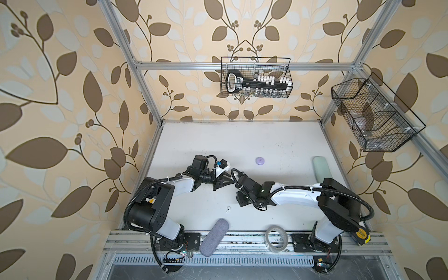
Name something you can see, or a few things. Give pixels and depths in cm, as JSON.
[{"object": "purple earbud charging case", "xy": [259, 161], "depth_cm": 100.3}, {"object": "clear tape roll", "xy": [276, 238], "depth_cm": 76.6}, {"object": "grey fabric glasses case", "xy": [212, 239], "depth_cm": 72.9}]
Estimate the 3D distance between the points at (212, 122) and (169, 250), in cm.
78.6
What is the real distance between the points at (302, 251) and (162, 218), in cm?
61.4
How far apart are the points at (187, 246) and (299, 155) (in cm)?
78.0
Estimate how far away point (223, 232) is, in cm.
75.1
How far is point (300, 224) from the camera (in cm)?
80.6
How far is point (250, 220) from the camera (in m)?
0.822
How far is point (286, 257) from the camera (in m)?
0.717
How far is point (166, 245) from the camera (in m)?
0.691
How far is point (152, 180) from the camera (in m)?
0.500
